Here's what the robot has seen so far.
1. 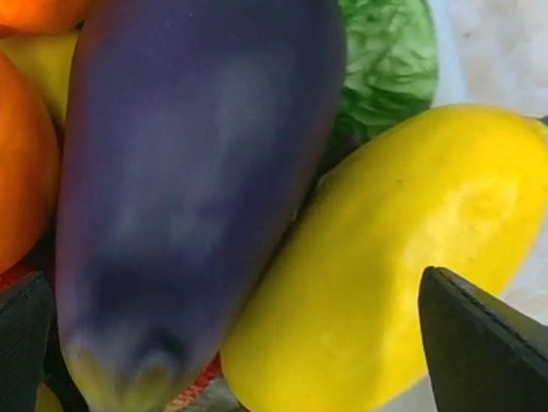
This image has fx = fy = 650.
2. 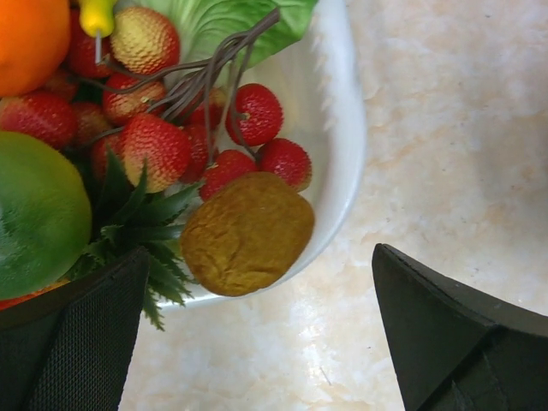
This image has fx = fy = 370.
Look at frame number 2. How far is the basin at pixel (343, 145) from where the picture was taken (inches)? 7.9 inches
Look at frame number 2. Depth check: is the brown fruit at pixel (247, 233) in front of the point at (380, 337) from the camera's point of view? Yes
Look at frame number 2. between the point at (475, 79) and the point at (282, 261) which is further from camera The point at (475, 79)
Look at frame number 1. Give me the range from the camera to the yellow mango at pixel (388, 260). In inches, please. 6.9 inches
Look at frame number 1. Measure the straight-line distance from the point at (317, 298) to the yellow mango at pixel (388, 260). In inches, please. 0.9 inches
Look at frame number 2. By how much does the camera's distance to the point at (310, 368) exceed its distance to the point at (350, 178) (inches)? 5.8 inches
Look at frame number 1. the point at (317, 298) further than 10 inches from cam No
